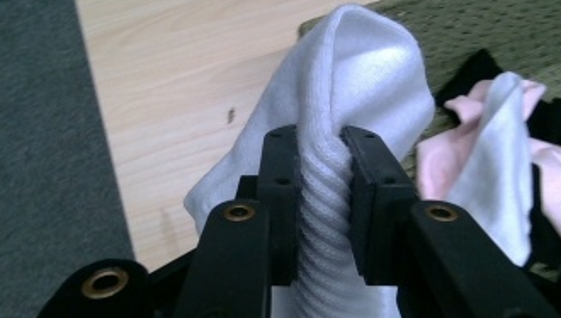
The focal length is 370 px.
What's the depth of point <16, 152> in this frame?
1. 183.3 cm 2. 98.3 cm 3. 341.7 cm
2.
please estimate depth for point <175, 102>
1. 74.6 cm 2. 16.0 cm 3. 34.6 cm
3.
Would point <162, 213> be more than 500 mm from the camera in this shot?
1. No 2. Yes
1.
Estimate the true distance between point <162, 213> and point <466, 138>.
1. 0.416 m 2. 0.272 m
2.
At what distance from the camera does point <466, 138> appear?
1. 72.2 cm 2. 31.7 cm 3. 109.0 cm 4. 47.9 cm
2.
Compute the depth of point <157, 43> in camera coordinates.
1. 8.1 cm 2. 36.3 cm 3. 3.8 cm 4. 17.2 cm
2.
